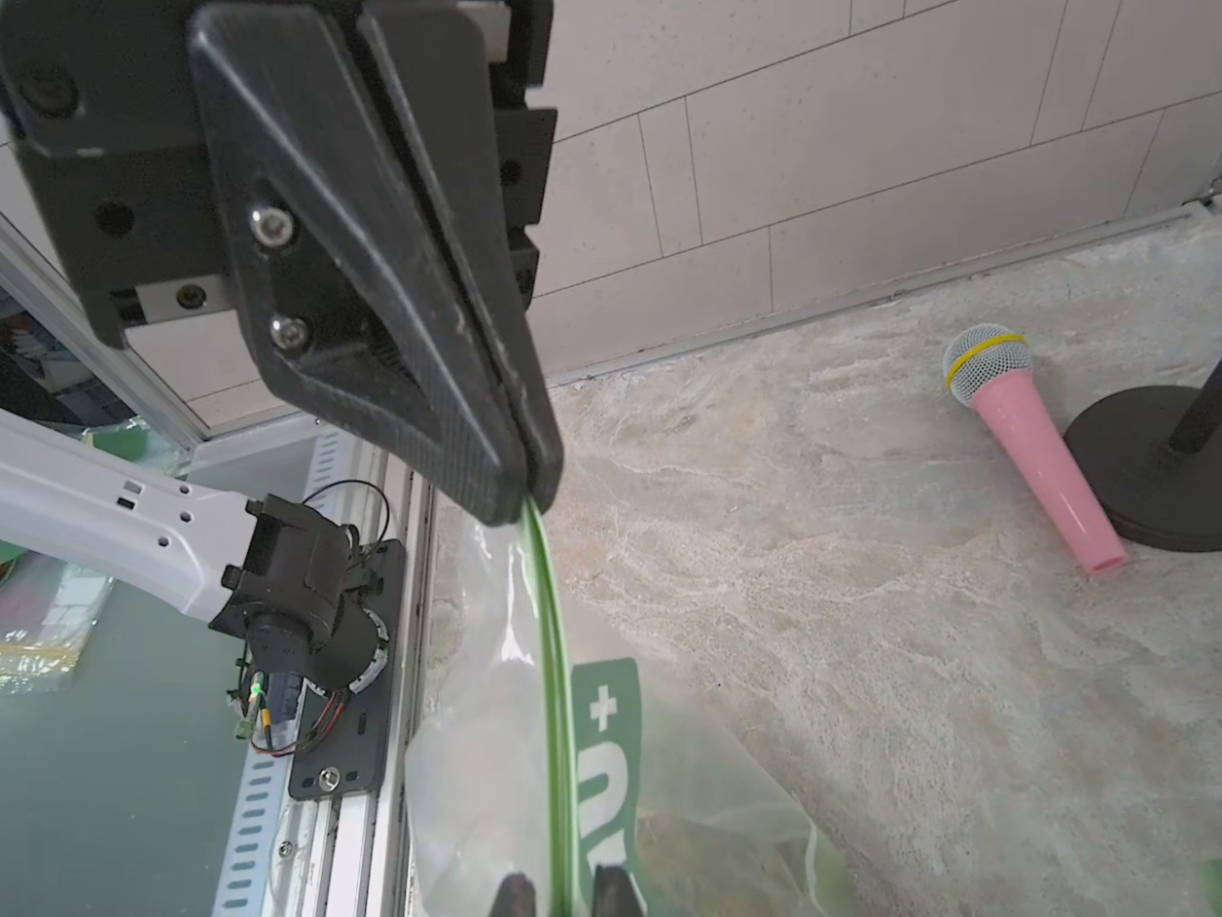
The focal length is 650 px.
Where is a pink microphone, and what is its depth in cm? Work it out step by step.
Position in the image: (987, 355)
Edges: (970, 329), (1084, 568)
Size in the image = √((1084 - 970)² + (568 - 329)²) = 265 px
True size ≈ 16.7 cm
Distance from the camera = focal length · true size / size in the image = 650 · 16.7 / 265 = 41.0 cm
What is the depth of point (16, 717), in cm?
61.9
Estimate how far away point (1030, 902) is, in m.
0.329
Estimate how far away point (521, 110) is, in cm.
15.2
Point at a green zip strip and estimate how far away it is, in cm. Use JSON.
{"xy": [564, 883], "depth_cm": 8.1}
